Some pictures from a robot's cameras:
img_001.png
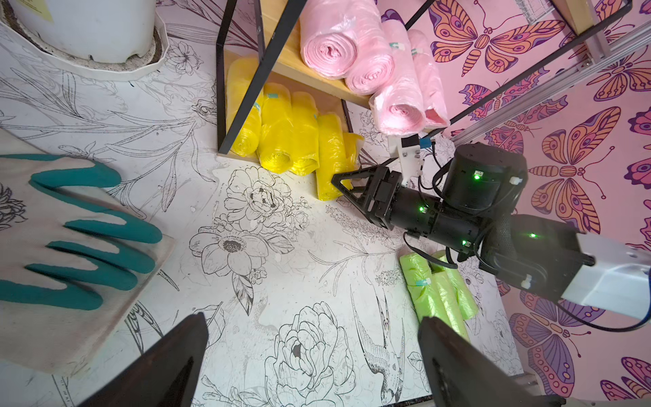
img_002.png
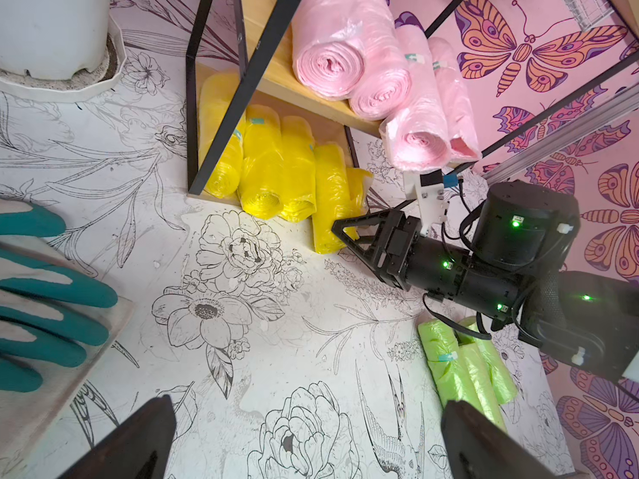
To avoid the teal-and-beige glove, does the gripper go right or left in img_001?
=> Right
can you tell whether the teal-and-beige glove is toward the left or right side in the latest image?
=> Left
